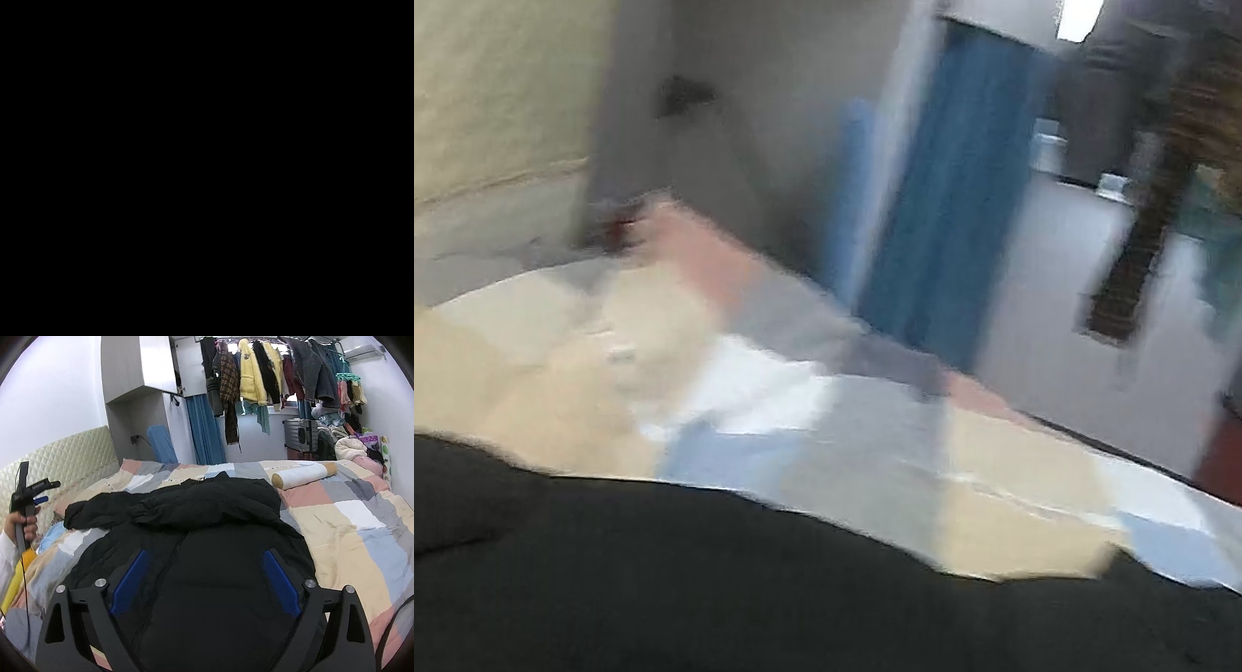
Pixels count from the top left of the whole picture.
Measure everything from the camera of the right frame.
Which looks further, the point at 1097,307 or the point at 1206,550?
the point at 1097,307

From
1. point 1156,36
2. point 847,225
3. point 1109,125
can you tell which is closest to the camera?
point 847,225

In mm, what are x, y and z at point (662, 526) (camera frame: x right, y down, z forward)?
(-93, 105, 362)

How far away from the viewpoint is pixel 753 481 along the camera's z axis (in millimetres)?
599

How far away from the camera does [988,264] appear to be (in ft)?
7.197

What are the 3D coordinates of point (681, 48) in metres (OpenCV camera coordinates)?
(-0.293, -0.625, 1.336)

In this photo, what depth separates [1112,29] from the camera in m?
1.449

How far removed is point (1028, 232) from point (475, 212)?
1821 mm

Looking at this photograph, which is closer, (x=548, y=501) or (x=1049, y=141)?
(x=548, y=501)

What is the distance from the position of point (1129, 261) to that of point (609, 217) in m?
1.085

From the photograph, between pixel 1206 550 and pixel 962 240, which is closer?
pixel 1206 550

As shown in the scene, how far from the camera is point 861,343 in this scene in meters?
0.986

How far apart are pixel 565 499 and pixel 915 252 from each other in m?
1.907

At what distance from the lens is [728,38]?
1367 mm

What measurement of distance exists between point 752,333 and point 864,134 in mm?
386

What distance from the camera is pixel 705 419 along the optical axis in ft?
2.234

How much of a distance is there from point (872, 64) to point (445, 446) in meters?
1.197

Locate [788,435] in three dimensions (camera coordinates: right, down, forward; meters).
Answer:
(-0.041, 0.104, 0.703)

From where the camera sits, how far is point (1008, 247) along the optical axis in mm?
2182

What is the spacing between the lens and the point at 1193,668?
1.497 ft

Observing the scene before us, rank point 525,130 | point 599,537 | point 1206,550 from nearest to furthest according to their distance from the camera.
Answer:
1. point 599,537
2. point 1206,550
3. point 525,130

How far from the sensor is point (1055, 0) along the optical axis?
1.870 meters

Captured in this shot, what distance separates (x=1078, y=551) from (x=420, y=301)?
0.703 metres
